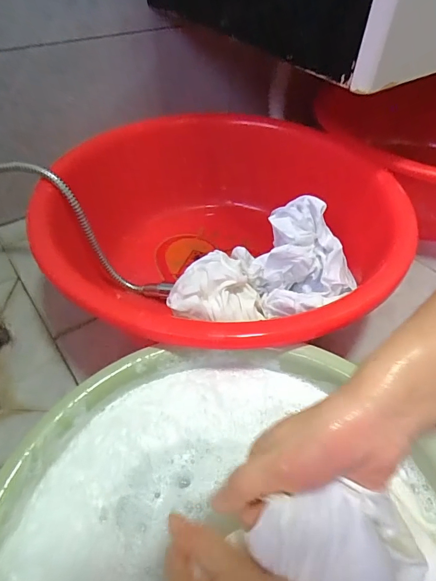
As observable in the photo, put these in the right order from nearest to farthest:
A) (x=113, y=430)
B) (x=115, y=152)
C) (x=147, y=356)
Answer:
1. (x=113, y=430)
2. (x=147, y=356)
3. (x=115, y=152)

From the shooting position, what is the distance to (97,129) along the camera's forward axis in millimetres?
668

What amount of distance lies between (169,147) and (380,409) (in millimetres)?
575

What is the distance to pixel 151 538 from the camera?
293 millimetres

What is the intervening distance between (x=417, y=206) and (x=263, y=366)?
1.438ft

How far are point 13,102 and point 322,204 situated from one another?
18.51 inches

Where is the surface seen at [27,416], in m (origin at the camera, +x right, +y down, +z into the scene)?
(-0.236, 0.156, 0.471)

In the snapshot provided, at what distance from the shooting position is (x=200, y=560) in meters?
0.232

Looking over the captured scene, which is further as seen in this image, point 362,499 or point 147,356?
point 147,356

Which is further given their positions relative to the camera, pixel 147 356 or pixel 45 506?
pixel 147 356

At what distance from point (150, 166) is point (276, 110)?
13.05 inches

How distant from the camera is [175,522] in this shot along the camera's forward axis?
248 millimetres

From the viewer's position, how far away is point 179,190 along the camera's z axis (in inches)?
28.02

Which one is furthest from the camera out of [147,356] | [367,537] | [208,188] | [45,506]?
[208,188]

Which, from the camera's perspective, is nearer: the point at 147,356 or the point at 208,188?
the point at 147,356

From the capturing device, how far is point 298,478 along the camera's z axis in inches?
8.88

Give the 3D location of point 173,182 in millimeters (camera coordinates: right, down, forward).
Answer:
(-82, -200, 703)

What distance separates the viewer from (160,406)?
0.354 m

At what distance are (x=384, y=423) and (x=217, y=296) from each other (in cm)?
25.3

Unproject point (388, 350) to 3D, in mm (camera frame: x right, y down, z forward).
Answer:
(113, 40, 252)

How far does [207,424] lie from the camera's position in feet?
1.162

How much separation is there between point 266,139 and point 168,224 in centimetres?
23.8

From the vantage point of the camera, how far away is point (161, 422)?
0.346 meters
